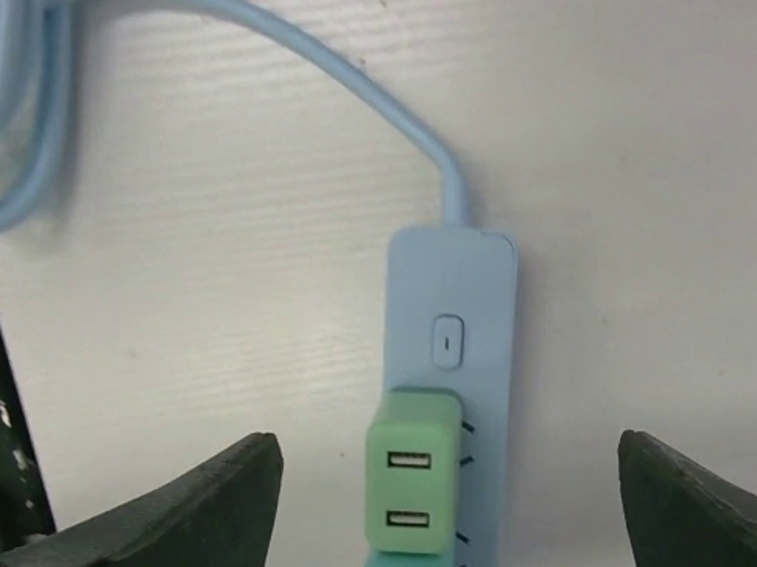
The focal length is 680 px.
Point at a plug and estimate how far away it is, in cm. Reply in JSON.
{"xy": [413, 443], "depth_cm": 18.9}
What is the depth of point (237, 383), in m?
0.266
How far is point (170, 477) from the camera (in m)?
0.276
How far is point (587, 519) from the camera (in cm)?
27.0
